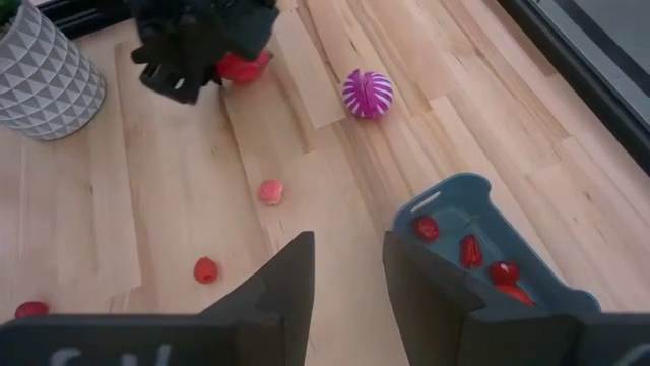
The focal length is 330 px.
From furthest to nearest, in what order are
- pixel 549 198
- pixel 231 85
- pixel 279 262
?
1. pixel 231 85
2. pixel 549 198
3. pixel 279 262

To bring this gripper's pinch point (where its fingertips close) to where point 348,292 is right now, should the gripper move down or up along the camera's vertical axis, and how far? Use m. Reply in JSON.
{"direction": "down", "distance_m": 0.086}

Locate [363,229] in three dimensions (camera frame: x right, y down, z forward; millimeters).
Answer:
(42, 46, 344)

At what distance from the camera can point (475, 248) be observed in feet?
1.026

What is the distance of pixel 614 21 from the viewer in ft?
1.280

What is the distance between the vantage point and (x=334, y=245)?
0.340 meters

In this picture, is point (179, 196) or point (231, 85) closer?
point (179, 196)

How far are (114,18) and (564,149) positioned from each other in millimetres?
644

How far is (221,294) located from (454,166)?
11.05 inches

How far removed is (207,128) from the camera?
1.362 ft

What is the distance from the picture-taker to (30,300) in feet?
1.163

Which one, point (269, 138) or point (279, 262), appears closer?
point (279, 262)

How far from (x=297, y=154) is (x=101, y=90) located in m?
0.292

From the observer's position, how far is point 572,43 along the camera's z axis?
1.253 feet

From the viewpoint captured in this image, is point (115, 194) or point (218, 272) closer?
point (218, 272)

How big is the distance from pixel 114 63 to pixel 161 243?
0.299 metres

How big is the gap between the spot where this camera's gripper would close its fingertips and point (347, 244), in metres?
0.234

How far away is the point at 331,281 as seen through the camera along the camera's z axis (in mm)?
327

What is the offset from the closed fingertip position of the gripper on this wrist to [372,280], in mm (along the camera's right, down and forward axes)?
(38, 74, 214)

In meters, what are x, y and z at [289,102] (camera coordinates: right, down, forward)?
(-0.041, -0.105, 0.417)

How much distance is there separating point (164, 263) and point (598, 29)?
0.566 metres

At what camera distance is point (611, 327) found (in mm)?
35

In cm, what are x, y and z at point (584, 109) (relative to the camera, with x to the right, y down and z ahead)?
(29.6, -8.6, 36.8)

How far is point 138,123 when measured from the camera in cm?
43.1

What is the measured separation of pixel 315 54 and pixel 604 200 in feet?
1.211

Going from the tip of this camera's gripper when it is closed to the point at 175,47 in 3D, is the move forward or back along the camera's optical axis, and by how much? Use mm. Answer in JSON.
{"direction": "forward", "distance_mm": 143}

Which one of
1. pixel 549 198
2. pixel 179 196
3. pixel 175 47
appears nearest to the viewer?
pixel 175 47
